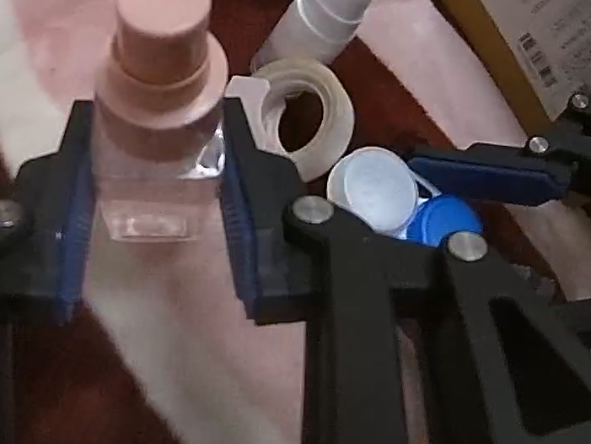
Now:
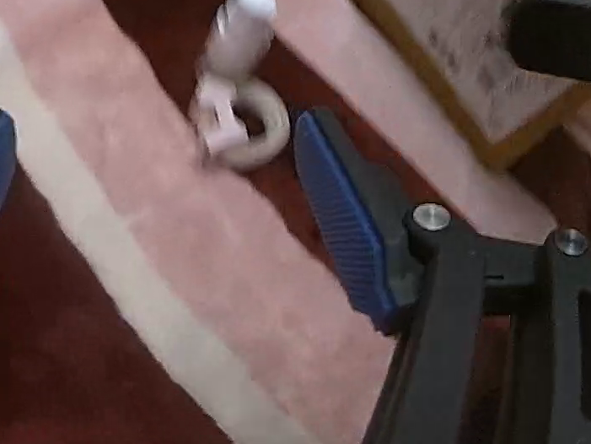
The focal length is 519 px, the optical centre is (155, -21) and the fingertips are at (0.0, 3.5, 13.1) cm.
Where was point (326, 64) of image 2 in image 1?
[403, 65]
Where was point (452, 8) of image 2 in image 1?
[556, 9]
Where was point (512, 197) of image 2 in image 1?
[589, 236]
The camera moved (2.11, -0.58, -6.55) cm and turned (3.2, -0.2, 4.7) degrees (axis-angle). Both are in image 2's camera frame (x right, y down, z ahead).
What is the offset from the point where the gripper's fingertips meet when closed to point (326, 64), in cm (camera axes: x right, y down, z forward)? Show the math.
Same point in image 1: (403, 65)
Lens distortion: too large to triangulate
Depth ≈ 27.0 cm
Right of the camera ≈ 9.3 cm
Down from the camera ≈ 4.6 cm
Offset = (right, down, depth) − fingertips = (9.3, 4.6, 27.0) − (0.0, 3.5, 13.1) = (9.3, 1.1, 13.9) cm
Between the fingers? no
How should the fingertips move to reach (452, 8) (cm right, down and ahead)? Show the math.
Same point in image 1: (556, 9)
Lens distortion: too large to triangulate
Depth ≈ 24.3 cm
Right of the camera ≈ 15.8 cm
Down from the camera ≈ 1.5 cm
Offset = (right, down, depth) − fingertips = (15.8, 1.5, 24.3) − (0.0, 3.5, 13.1) = (15.8, -2.0, 11.2) cm
Between the fingers? no
